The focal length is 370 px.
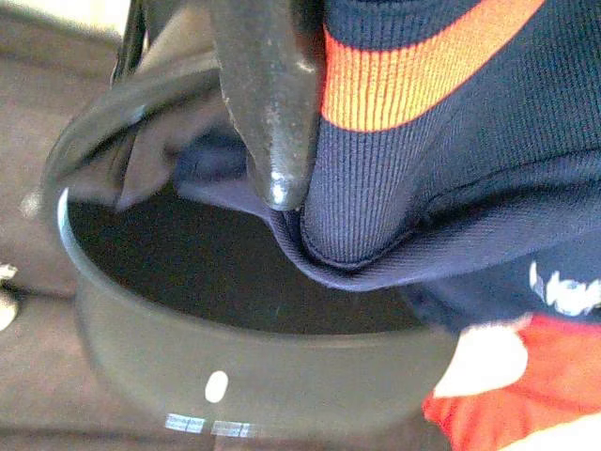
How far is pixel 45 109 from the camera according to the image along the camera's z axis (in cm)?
54.3

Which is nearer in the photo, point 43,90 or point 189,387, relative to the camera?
point 189,387

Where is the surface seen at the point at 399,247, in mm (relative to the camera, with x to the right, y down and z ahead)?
(22, 4, 86)

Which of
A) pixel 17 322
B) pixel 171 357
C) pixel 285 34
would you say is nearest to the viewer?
pixel 285 34

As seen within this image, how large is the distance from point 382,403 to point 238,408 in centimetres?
15.8

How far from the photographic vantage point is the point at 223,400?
388 mm

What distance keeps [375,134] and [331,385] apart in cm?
39.3

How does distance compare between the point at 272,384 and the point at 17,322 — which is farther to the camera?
the point at 17,322

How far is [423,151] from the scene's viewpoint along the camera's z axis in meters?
0.07

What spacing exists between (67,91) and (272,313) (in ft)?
1.66

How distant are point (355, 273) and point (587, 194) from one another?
51mm

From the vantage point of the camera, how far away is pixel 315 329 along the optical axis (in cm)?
35.2

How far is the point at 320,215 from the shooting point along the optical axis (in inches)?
3.05

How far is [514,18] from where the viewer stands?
0.194 feet

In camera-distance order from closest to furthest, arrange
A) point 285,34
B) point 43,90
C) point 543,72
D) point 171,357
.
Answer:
point 285,34 < point 543,72 < point 171,357 < point 43,90

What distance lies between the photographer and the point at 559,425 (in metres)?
0.81

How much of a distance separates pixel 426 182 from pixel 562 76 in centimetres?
3.2

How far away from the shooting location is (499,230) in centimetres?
8.2

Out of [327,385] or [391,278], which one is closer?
[391,278]

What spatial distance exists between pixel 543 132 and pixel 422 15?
0.153 feet

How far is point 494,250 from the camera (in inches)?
3.29

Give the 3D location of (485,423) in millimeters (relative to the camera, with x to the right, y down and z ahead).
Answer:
(439, 459, 889)

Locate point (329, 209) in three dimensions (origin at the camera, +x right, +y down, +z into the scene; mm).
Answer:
(5, -4, 74)
